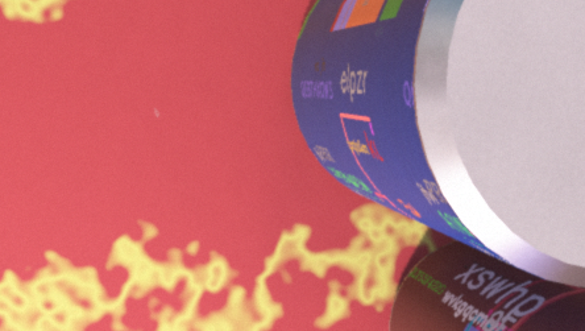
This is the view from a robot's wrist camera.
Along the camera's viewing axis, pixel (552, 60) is 14.4 cm out.
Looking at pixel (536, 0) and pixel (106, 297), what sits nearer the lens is pixel (536, 0).
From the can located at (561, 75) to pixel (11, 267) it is 15.9 cm.
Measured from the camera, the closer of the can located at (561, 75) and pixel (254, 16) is the can located at (561, 75).
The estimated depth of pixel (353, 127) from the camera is 18.6 cm.
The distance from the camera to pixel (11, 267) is 23.6 cm.
